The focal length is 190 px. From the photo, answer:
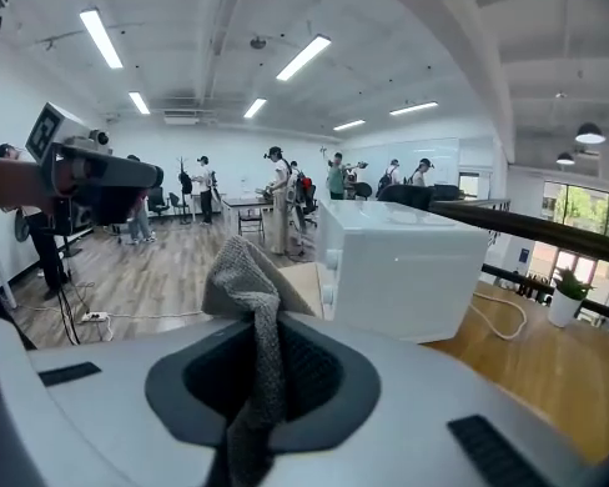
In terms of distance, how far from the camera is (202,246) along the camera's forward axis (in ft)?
9.53

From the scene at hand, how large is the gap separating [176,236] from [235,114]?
3805mm

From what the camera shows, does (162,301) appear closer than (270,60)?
Yes

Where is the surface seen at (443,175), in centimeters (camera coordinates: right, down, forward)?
(341.6, -151.9, 398.1)

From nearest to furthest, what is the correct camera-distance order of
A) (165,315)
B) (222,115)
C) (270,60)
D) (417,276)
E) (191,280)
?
(417,276), (165,315), (191,280), (270,60), (222,115)

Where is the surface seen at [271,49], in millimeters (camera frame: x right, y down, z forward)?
(-458, -3480, 2341)

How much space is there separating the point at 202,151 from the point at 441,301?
5.63 m

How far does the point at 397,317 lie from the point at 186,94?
559.2 centimetres

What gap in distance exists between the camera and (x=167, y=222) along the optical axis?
407.6 centimetres

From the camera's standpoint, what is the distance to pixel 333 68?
3001 millimetres

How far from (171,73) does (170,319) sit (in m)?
4.44

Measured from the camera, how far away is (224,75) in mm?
2895

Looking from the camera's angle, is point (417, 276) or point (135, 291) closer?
point (417, 276)

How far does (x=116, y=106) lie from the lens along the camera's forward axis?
8.494ft

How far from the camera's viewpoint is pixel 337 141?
581.3cm

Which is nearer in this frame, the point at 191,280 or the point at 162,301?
the point at 162,301

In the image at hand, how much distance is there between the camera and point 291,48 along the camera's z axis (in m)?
2.36

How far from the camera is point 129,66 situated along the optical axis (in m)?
1.61

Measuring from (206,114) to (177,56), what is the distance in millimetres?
2106

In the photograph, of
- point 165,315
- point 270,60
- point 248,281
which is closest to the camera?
point 248,281

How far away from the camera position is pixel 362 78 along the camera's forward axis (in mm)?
3350

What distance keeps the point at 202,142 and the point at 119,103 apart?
254.0cm

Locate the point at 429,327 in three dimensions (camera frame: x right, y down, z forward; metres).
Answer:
(0.255, 0.173, 0.348)
